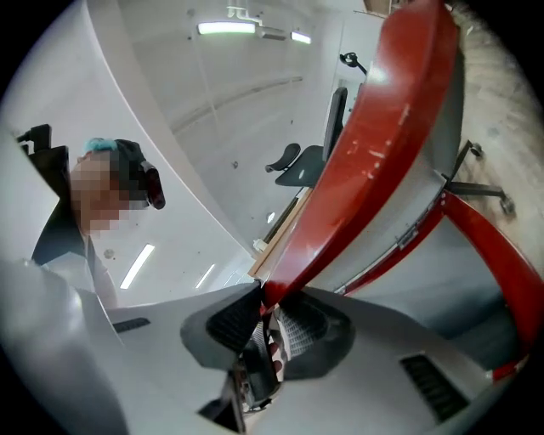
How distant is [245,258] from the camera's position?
5822 mm

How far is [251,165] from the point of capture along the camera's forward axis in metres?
4.301

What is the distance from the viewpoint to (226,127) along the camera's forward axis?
2707 millimetres

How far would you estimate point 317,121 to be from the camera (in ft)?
16.316

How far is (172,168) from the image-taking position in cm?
116.7

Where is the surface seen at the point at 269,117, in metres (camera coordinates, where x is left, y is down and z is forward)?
(0.048, -3.433, 3.656)

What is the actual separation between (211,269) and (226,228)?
123.65 inches

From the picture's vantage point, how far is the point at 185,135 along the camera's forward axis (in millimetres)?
2028

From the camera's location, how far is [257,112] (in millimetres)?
3191

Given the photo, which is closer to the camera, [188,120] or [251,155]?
[188,120]

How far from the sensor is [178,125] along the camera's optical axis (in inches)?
69.57

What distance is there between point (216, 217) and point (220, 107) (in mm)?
2477

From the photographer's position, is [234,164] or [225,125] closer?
[225,125]

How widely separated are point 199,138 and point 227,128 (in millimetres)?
816

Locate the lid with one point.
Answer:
(382, 144)

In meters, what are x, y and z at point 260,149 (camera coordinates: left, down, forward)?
(0.384, -2.494, 4.249)

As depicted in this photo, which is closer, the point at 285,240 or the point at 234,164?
the point at 285,240

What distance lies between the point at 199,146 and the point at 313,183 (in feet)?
9.689
